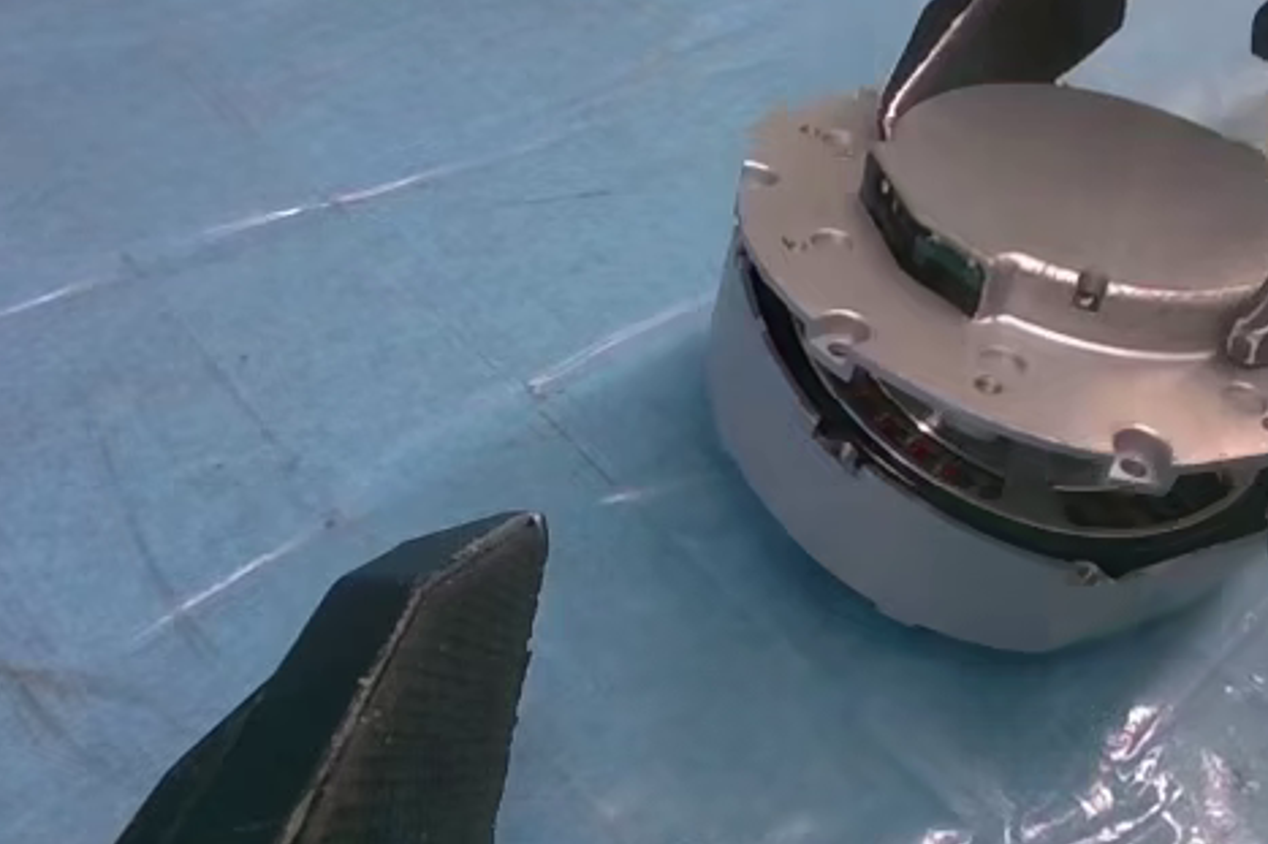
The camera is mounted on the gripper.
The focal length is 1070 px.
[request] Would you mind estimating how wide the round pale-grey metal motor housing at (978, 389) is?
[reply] 7.8 cm
